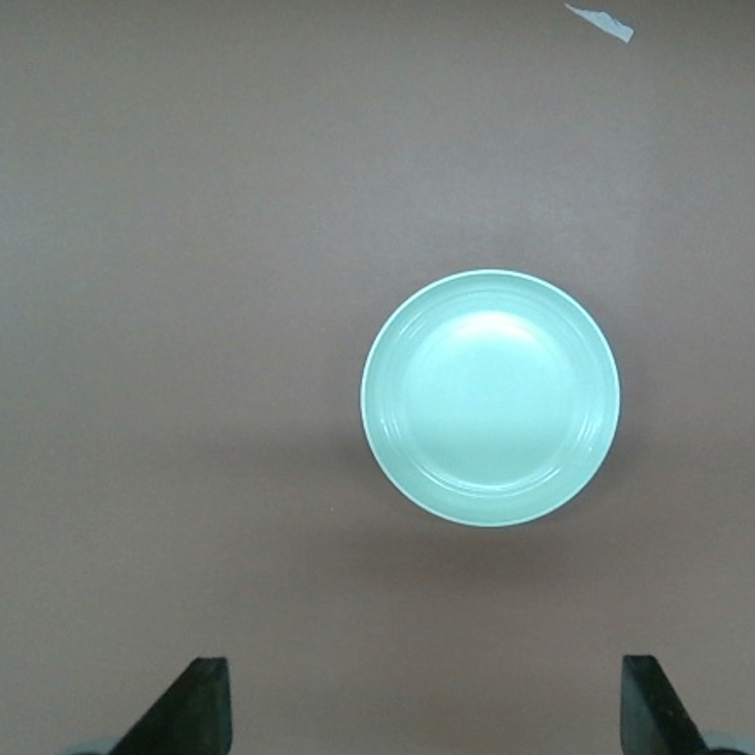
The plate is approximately 19.8 cm in width.
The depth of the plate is 52.7 cm.
